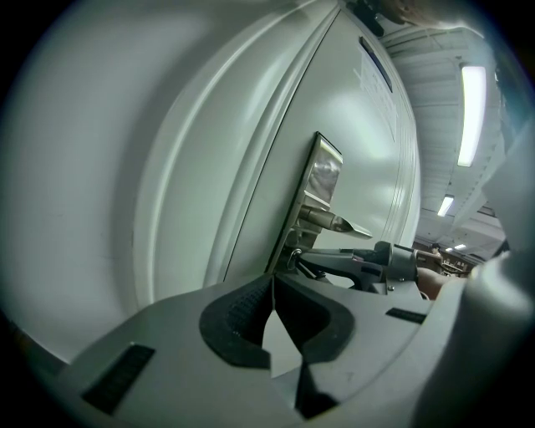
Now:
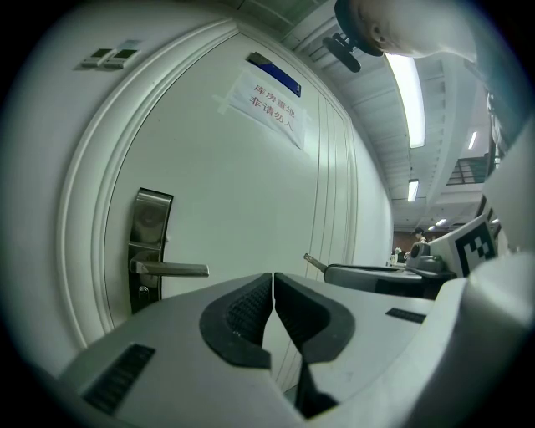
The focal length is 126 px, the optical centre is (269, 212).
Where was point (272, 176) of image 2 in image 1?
[383, 161]
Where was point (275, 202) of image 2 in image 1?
[381, 184]
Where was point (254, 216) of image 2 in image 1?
[372, 192]
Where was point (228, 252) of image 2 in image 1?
[355, 219]
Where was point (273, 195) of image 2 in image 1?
[381, 177]
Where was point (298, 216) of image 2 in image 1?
[386, 201]
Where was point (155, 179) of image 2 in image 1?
[329, 128]
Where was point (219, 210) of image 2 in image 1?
[360, 179]
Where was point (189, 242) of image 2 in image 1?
[341, 203]
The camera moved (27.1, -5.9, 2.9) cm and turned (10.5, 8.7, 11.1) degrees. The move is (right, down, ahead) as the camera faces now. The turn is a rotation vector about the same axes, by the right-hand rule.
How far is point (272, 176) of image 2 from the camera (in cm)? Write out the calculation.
Same point in image 1: (383, 161)
Lens distortion: too large to triangulate
Estimated depth ≈ 35.7 cm
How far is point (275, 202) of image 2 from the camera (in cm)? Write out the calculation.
Same point in image 1: (381, 184)
Lens distortion: too large to triangulate
Estimated depth ≈ 35.7 cm
